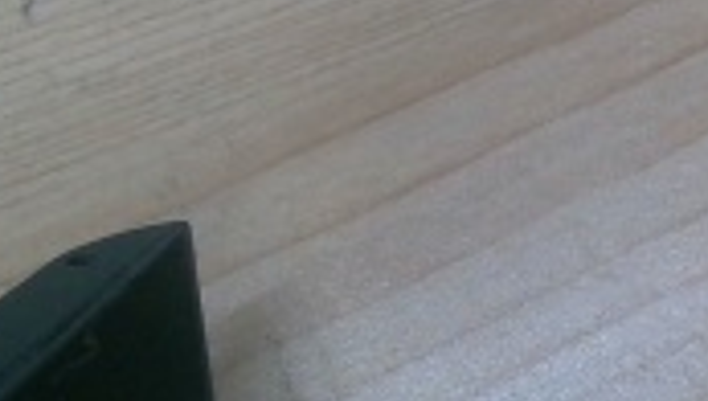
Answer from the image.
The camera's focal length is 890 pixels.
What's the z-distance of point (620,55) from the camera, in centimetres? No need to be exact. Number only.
12
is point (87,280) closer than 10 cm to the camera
Yep.
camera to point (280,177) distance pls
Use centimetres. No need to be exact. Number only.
12
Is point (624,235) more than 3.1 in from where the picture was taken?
Yep.
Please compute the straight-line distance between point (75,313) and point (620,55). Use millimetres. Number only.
80
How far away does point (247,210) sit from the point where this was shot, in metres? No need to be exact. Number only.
0.12
